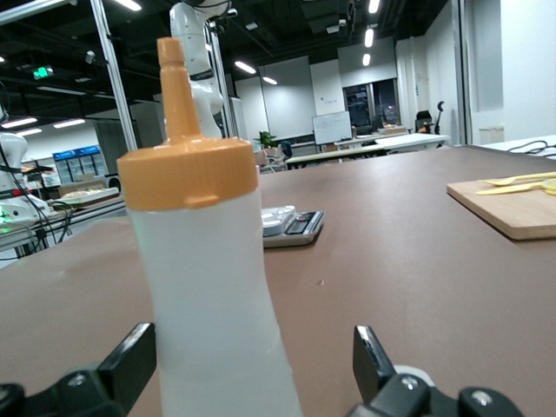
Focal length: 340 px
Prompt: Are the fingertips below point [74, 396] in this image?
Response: No.

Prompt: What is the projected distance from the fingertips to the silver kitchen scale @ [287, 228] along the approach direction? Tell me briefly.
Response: Still 0.374 metres.

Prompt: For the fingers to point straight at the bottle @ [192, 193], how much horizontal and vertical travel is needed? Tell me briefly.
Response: About 0.018 metres to the left and 0.071 metres up.

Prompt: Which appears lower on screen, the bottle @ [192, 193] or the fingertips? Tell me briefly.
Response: In the picture, the fingertips appear lower than the bottle @ [192, 193].

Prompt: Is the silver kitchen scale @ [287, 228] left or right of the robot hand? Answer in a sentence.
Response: It's right for the silver kitchen scale @ [287, 228].

